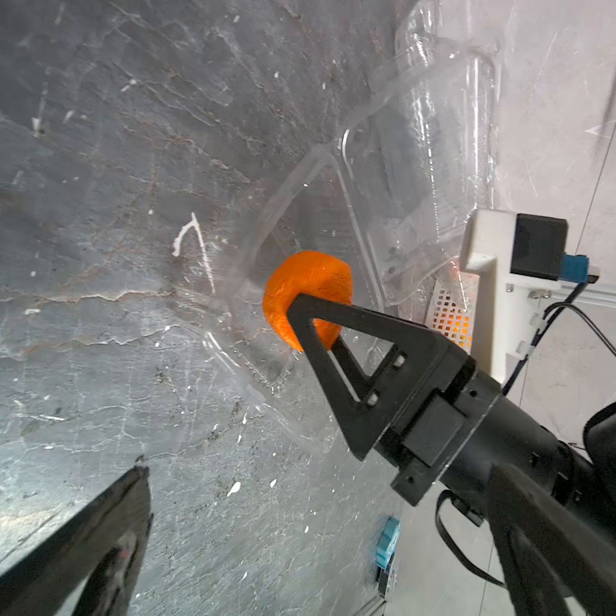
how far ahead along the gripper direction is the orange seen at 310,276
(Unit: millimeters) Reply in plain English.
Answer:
The gripper's remaining advance to be level with the orange seen at 310,276 is 113 mm.
